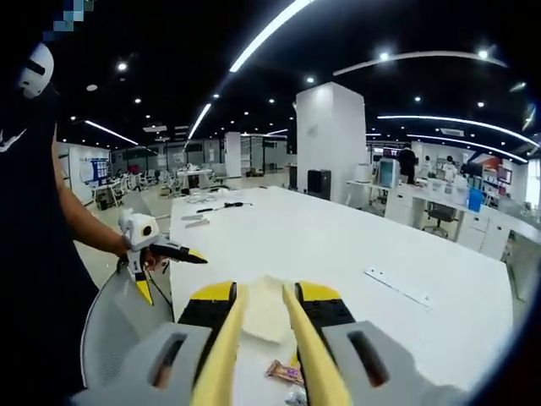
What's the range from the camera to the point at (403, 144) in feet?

15.6 ft

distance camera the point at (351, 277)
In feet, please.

1.6 ft

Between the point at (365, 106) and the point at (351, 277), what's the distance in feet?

15.8 ft

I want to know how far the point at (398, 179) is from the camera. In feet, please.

6.7 ft

